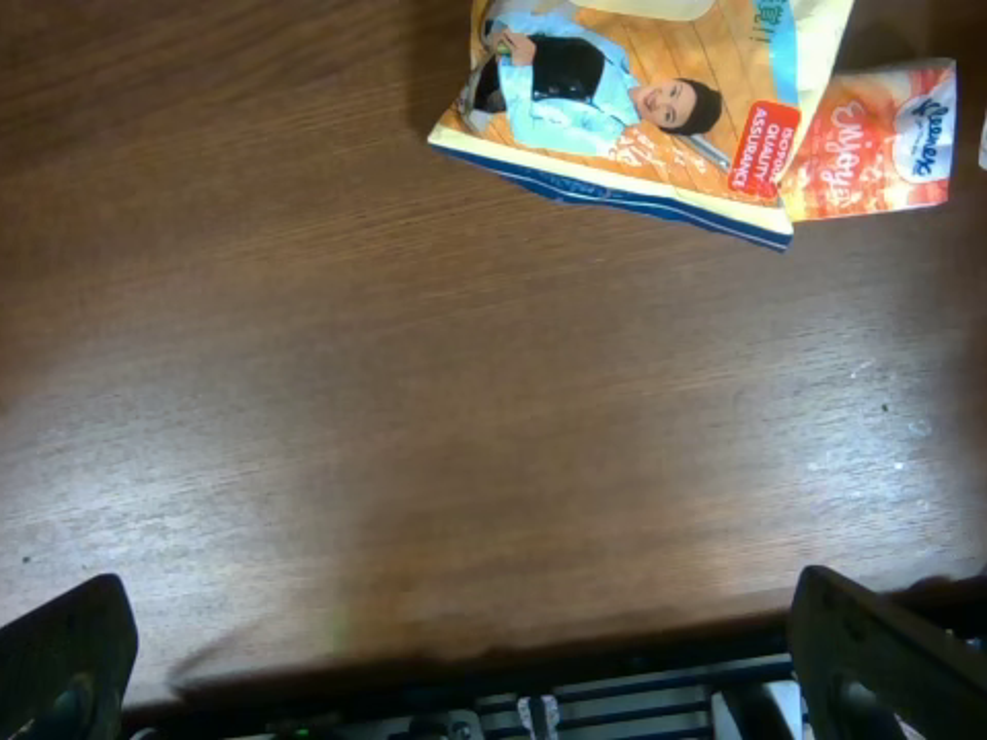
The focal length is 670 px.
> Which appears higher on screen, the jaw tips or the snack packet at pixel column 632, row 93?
The snack packet at pixel column 632, row 93.
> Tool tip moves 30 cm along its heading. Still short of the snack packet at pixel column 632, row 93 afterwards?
No.
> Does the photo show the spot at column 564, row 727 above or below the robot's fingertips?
Below.
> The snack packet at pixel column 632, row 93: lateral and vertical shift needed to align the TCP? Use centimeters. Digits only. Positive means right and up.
(5.4, 5.8)
